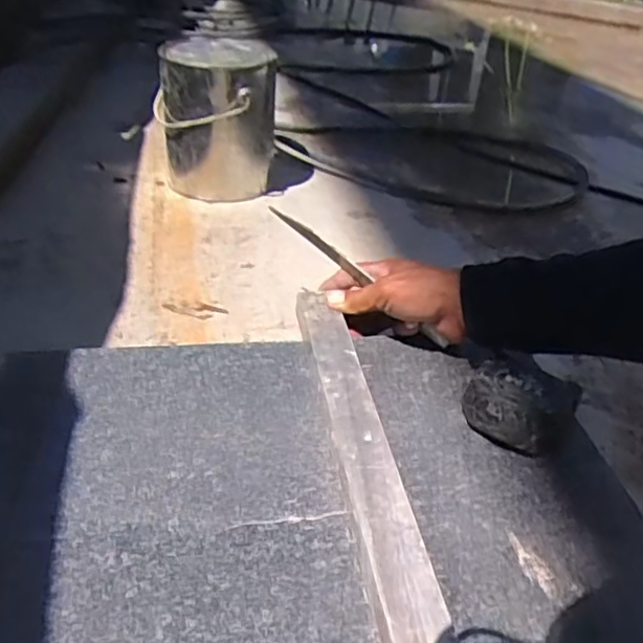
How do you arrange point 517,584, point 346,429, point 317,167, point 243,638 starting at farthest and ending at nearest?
point 317,167 → point 346,429 → point 517,584 → point 243,638

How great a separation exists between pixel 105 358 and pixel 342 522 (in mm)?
265

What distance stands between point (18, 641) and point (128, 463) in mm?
141

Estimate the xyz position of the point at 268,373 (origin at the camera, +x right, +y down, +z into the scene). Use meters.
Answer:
(-0.047, 0.046, 0.578)

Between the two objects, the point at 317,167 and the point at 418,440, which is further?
the point at 317,167

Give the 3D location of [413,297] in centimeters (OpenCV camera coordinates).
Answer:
(8.1, -2.1, 57.7)

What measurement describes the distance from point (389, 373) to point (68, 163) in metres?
0.701

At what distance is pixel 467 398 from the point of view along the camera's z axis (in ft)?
1.705

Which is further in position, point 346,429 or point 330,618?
point 346,429

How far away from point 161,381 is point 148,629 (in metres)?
0.222

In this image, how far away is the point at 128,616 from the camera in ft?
1.263

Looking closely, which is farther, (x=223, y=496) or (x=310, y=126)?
(x=310, y=126)

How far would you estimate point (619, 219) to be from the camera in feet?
3.225

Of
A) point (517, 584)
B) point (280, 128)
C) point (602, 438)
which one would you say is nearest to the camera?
point (517, 584)

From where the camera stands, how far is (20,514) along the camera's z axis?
0.439 meters

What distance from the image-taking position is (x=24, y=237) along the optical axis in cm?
82.8

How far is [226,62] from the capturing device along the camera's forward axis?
0.895 m

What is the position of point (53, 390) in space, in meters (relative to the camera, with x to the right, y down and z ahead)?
(-0.222, 0.057, 0.538)

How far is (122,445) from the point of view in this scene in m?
0.497

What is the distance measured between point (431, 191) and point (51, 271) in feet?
1.864

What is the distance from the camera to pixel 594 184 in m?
1.074

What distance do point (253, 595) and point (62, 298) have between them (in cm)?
48.9

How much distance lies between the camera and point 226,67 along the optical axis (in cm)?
87.2
